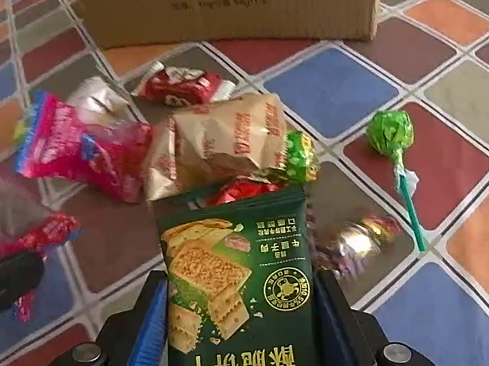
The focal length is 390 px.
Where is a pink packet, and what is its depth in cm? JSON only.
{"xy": [63, 145], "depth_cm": 19.0}
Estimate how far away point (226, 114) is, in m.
0.18
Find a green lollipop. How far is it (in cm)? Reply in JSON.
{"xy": [389, 131], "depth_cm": 18.2}
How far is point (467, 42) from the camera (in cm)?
25.3
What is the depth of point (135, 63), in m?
0.29
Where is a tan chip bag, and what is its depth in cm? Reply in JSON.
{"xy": [205, 145], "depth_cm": 17.1}
